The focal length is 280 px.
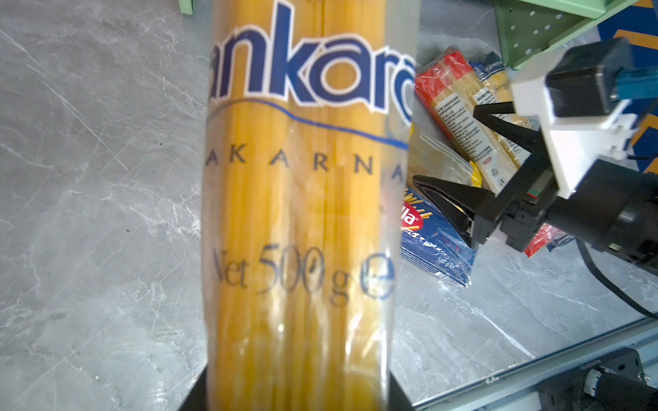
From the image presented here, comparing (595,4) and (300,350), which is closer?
(300,350)

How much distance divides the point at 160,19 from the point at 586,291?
2.301 feet

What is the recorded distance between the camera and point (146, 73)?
0.910 ft

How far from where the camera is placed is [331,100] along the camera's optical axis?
6.2 centimetres

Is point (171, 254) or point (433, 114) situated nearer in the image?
point (171, 254)

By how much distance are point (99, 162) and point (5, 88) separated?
0.361ft

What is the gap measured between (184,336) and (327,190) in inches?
11.27

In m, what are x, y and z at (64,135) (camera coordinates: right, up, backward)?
(-0.268, 0.066, -0.244)

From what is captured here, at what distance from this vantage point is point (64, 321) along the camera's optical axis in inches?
9.23

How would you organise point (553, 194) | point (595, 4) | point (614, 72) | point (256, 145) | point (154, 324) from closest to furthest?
1. point (256, 145)
2. point (614, 72)
3. point (553, 194)
4. point (154, 324)
5. point (595, 4)

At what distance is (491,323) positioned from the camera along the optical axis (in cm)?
41.5

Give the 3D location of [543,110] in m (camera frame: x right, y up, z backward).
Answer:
(0.136, 0.058, -0.192)

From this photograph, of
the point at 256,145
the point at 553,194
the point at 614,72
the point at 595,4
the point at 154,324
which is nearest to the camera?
the point at 256,145

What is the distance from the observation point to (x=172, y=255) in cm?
27.3

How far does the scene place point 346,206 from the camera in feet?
0.20

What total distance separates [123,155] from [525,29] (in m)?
0.59

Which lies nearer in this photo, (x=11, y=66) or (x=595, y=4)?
(x=11, y=66)

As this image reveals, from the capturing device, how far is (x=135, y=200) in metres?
0.26

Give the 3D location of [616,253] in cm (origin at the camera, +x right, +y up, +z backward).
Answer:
(20.1, -3.0, -22.5)

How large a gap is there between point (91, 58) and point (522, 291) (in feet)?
2.02

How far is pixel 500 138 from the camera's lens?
400mm

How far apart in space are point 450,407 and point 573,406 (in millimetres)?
195

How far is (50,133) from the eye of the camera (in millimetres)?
240
